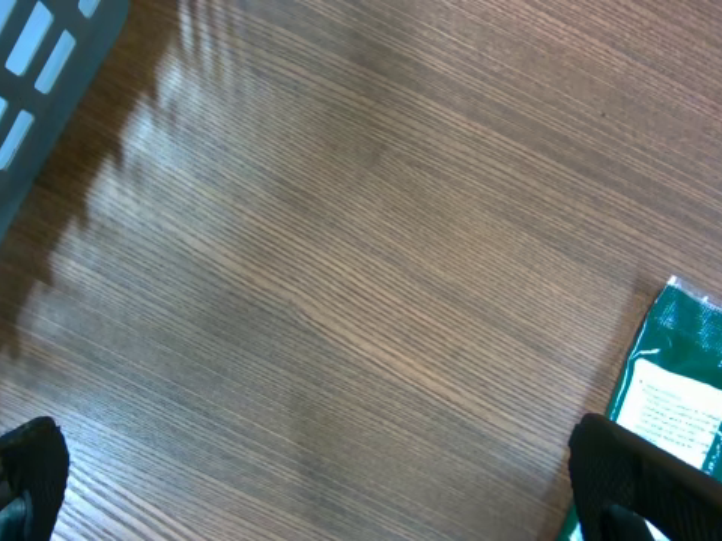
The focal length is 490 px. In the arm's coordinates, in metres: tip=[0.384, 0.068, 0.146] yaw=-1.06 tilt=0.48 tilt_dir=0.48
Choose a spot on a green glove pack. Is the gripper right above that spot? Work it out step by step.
Green glove pack: pixel (706, 398)
Where the gripper would land: (315, 343)
Error right in the picture ≈ 0.201 m
Error up in the picture ≈ -0.026 m
Picture right, in the arm's axes = (cos(yaw), sin(yaw)) = (cos(-1.06), sin(-1.06)) = (0.489, -0.872)
Picture up, in the arm's axes = (-sin(yaw), cos(yaw)) = (0.872, 0.489)
Move = error right · picture right + error up · picture up = 0.201 · (0.489, -0.872) + (-0.026) · (0.872, 0.489) = (0.076, -0.188) m
Target = tip + move = (0.384, 0.068) + (0.076, -0.188) = (0.460, -0.120) m
Distance to move = √(0.076² + (-0.188)²) = 0.203 m
Lined up (within 0.02 m)? 0.203 ≥ 0.02, so no
